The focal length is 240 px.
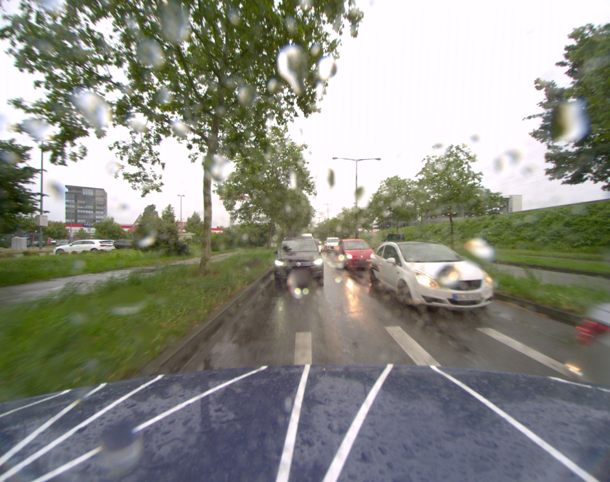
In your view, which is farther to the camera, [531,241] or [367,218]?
[367,218]

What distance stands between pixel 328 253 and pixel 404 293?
2214 cm

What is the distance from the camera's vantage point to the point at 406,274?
5293mm

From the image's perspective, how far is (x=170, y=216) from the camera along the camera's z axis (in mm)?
33618

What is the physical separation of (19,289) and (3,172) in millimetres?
3737

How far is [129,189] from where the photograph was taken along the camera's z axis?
33.6ft

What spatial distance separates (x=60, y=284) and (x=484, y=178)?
3094 cm

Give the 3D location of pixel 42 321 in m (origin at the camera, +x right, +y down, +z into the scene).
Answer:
(-4.80, 1.46, 4.52)

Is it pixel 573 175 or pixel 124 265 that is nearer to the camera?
pixel 124 265

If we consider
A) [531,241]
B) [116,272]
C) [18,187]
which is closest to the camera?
[18,187]

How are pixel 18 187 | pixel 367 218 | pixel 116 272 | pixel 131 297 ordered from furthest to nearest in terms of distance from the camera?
1. pixel 367 218
2. pixel 116 272
3. pixel 18 187
4. pixel 131 297

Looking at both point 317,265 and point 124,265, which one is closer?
point 317,265

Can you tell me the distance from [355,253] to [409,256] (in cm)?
414

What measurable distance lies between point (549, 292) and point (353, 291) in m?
4.55

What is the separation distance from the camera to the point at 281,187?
81.5 feet

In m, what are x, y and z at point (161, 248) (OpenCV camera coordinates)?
(-11.12, 0.61, 19.09)

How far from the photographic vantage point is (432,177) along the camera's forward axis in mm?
23289

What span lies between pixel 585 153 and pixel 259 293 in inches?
868

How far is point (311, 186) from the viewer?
25.3 m

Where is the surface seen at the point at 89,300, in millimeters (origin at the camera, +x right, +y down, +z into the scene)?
(-5253, 1458, 6027)

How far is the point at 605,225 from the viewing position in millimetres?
23348

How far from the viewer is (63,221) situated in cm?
5995

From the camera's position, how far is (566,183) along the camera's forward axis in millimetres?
19157
